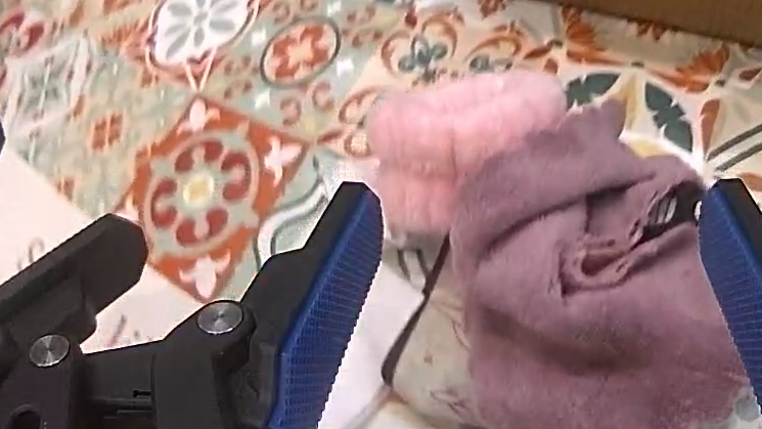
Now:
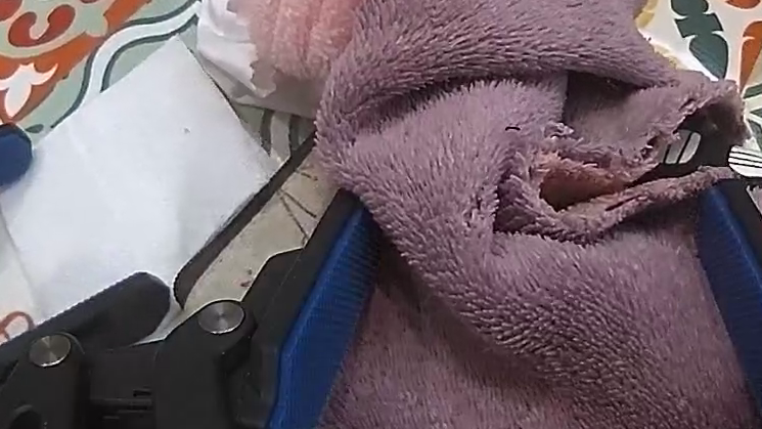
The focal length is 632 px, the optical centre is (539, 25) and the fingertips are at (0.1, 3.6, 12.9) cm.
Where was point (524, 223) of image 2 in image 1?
[576, 287]
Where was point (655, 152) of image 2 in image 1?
[638, 228]
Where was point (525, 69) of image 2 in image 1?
[560, 202]
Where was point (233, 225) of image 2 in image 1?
[408, 327]
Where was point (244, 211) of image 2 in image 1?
[413, 317]
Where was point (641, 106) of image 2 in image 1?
[630, 200]
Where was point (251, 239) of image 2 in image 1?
[421, 332]
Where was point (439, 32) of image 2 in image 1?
[510, 199]
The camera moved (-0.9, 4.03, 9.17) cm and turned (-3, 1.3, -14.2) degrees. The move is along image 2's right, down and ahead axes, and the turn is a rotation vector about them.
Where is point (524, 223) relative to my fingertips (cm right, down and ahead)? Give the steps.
Same point in image 1: (576, 287)
Lens distortion: too large to triangulate
Depth by eye ≈ 9.7 cm
Right of the camera = (x - centre x) · depth / focal length = (524 - 539) · 9.7 / 632 = -0.2 cm
Down from the camera = (y - centre y) · depth / focal length = (223 - 25) · 9.7 / 632 = 3.0 cm
From the fingertips = (right, down, depth) - fingertips = (-0.2, 3.0, 9.7) - (0.1, 3.6, 12.9) = (-0.3, -0.6, -3.2) cm
Between the fingers? maybe
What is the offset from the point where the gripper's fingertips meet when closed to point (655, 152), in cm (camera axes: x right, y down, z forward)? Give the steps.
Same point in image 1: (638, 228)
Lens distortion: small
With the camera's turn undone = (638, 228) rotated by (3, -1.3, 14.2) degrees = (574, 208)
Shift in x = 574 - 655 = -81 px
Pixels from centre = 574 - 539 = 35 px
Depth = (focal length · move right - pixels from centre · move ahead) / shift = (632 · (-0.9) - 35 · 9.17) / (-81) = (-568.8 - 320.95) / (-81) = -889.75 / (-81) = 11.0 cm
Right of the camera = (x - centre x) · depth / focal length = (655 - 539) · 11.0 / 632 = 2.0 cm
Down from the camera = (y - centre y) · depth / focal length = (152 - 25) · 11.0 / 632 = 2.2 cm
From the fingertips = (right, down, depth) - fingertips = (2.0, 2.2, 11.0) - (0.1, 3.6, 12.9) = (1.9, -1.4, -1.9) cm
Between the fingers? no
